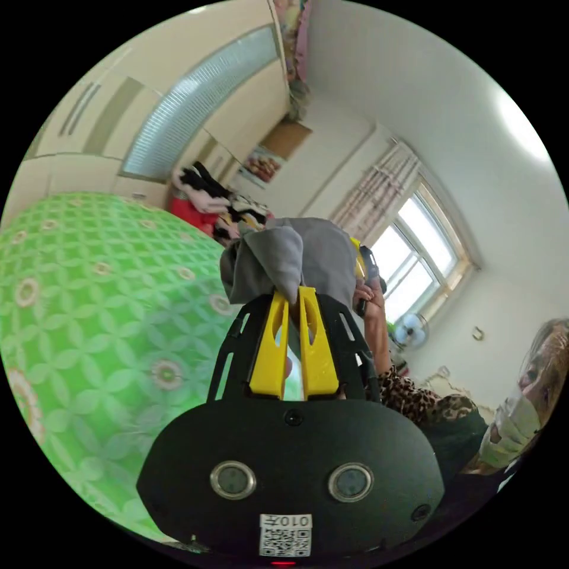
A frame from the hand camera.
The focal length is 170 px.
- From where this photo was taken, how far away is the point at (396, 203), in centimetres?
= 171.0
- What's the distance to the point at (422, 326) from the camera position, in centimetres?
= 175.7
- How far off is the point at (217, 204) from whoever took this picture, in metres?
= 1.226
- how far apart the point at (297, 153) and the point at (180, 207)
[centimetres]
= 176.0
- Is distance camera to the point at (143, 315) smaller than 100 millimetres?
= No
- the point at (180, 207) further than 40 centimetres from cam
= Yes
